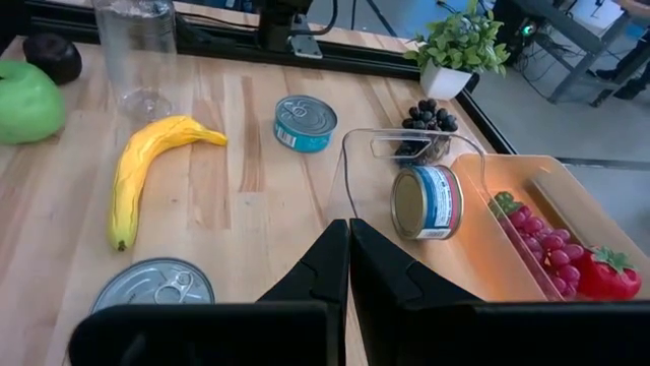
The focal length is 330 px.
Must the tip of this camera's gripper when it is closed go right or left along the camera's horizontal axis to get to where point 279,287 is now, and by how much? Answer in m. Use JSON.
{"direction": "left", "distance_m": 0.019}

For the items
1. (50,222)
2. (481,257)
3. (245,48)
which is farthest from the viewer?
(245,48)

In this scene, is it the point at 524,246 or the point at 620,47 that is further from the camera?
the point at 620,47

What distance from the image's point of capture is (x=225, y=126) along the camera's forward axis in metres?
0.439

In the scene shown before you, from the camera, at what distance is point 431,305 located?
5.6 centimetres

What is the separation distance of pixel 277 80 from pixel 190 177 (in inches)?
9.71

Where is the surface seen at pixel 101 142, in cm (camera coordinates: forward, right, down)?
(37.0, -25.1, -4.3)

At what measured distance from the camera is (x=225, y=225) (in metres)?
0.343

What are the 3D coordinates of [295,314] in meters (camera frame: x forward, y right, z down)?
(0.035, -0.003, 0.014)

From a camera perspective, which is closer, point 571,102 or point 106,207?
point 106,207

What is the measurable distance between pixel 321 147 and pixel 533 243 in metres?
0.285

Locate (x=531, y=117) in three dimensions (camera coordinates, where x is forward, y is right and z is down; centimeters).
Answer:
(263.0, 167.1, -50.6)

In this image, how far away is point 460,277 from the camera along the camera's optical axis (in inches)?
14.67

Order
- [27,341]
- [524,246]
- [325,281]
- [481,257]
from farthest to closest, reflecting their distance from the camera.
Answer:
1. [481,257]
2. [524,246]
3. [27,341]
4. [325,281]

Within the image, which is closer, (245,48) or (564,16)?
(245,48)

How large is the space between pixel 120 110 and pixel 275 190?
220 mm

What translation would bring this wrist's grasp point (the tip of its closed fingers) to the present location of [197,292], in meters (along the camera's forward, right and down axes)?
(0.153, -0.111, 0.070)

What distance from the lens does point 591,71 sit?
3022mm

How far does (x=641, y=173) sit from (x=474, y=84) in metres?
2.744

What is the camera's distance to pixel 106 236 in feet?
0.991

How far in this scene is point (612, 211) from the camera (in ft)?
6.664

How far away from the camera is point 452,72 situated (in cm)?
58.0

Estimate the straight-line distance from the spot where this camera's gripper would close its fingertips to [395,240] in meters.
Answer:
0.290

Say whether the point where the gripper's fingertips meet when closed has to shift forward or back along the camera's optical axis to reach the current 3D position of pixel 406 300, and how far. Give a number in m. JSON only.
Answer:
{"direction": "back", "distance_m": 0.051}

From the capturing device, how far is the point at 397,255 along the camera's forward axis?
0.254ft

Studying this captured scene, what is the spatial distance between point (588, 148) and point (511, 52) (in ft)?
4.078

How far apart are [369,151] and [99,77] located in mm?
383
